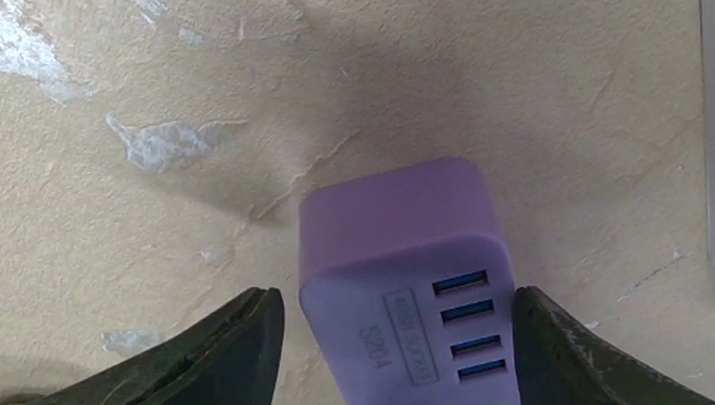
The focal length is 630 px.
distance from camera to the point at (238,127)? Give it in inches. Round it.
6 in
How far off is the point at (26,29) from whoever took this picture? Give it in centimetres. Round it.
14 cm
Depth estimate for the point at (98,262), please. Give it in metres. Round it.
0.17 m
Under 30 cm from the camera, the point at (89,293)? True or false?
true
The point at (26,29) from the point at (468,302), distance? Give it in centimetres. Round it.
11 cm
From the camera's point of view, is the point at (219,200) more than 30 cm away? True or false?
false
